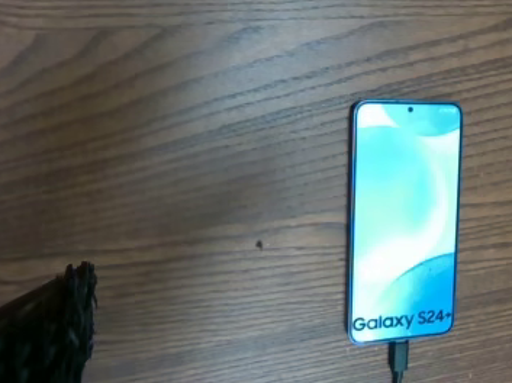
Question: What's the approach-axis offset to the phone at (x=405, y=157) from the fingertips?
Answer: Approx. 195 millimeters.

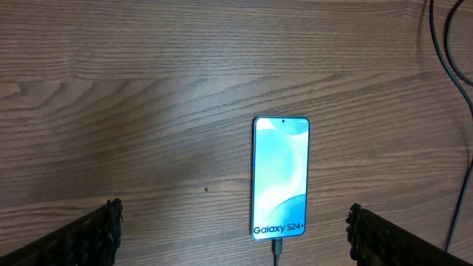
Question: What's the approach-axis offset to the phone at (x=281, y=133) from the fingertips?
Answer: Approx. 201 millimeters.

